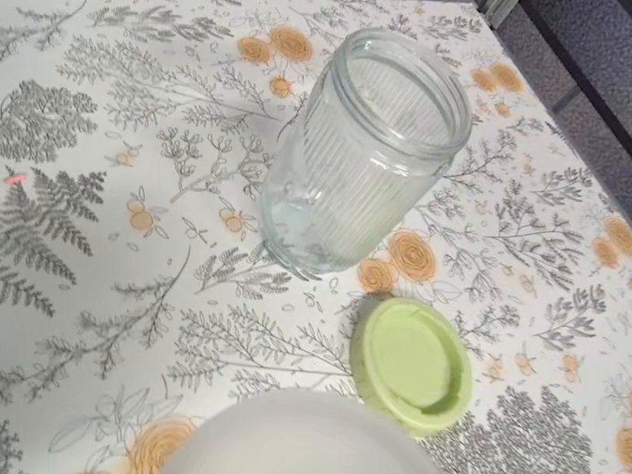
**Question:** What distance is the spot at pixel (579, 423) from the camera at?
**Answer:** 38.5 centimeters

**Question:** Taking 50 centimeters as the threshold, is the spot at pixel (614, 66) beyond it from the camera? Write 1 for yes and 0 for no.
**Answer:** 1

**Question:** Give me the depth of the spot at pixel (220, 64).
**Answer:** 40.6 centimeters

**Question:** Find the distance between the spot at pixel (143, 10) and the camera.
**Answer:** 39.8 centimeters

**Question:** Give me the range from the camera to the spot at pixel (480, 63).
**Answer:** 58.2 centimeters

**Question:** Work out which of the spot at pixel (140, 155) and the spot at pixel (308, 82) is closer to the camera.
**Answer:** the spot at pixel (140, 155)

